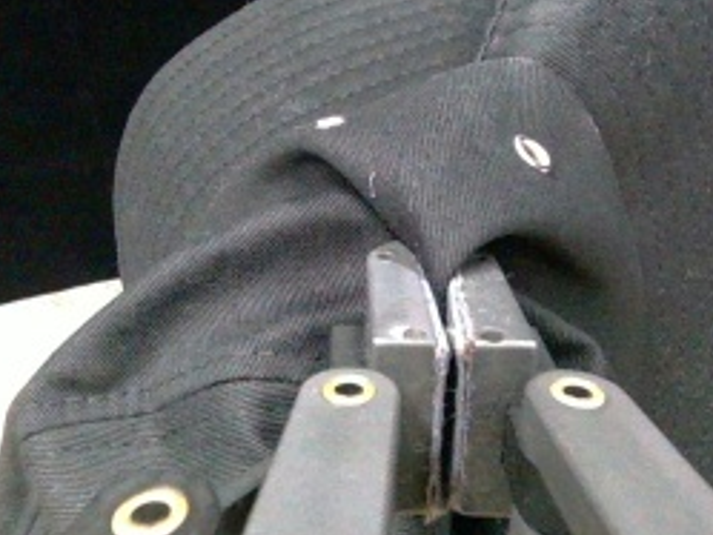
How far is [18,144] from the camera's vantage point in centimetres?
99.7

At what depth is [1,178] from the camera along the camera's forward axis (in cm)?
102.6

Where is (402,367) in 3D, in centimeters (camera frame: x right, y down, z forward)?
(0.6, 1.3, 8.1)

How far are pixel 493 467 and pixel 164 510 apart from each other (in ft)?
0.14

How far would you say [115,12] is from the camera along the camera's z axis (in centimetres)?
91.2

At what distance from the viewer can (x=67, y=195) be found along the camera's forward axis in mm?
1089

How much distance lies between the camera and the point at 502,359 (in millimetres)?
79

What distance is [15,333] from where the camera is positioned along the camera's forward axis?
117.6cm

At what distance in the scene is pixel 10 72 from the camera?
0.92 m

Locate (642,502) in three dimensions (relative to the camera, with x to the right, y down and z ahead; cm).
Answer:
(2.6, 2.1, 5.6)

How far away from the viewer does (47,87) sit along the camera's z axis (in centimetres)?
95.2

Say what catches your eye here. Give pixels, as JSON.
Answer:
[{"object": "hat", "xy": [559, 55]}]
